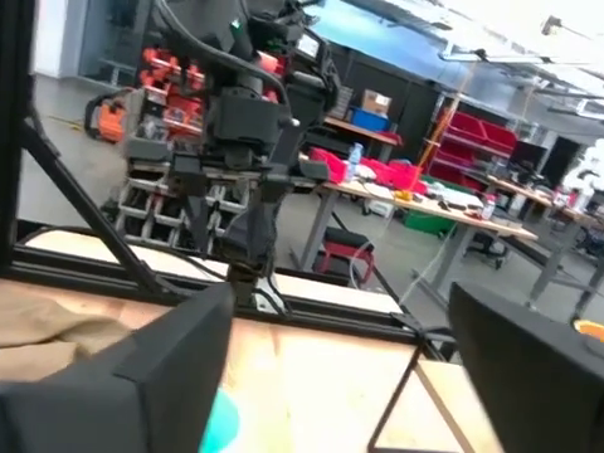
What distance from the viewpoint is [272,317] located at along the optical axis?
697 mm

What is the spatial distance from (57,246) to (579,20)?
17.375 feet

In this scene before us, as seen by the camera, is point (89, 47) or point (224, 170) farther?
point (89, 47)

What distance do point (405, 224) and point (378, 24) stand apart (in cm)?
239.6

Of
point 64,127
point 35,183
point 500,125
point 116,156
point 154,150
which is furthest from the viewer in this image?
point 500,125

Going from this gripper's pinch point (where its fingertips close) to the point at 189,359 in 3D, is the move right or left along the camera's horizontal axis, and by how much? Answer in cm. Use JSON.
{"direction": "left", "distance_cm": 3.1}

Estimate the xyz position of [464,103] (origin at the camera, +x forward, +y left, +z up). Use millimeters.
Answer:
(4980, -1998, 1505)

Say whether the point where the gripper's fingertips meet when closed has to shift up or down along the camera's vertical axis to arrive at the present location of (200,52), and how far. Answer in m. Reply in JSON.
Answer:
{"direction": "up", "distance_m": 0.158}

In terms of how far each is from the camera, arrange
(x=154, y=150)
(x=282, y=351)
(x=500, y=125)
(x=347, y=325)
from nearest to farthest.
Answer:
(x=154, y=150) → (x=282, y=351) → (x=347, y=325) → (x=500, y=125)

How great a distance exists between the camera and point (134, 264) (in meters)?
0.611

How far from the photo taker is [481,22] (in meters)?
4.672

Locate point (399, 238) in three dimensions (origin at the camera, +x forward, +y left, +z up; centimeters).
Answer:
(423.2, -101.2, -12.5)

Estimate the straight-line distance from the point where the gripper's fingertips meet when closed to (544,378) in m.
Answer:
0.051

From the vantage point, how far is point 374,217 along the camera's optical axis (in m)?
4.737

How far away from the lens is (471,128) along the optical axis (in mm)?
4784

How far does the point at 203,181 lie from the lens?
0.354 metres

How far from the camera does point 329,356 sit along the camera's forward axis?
0.661 m

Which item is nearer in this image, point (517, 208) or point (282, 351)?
point (282, 351)

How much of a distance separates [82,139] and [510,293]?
13.853 feet

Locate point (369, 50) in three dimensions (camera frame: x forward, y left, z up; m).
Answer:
(4.882, -0.808, 2.111)

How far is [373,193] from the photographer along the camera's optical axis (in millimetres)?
2395

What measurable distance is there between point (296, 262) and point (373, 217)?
199.7 centimetres

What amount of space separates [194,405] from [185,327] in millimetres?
16

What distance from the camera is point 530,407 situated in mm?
73

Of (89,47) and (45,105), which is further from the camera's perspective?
(89,47)

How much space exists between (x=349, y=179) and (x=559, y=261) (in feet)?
7.238

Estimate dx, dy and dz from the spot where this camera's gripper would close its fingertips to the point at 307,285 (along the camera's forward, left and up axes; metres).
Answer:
(0.746, -0.002, -0.104)
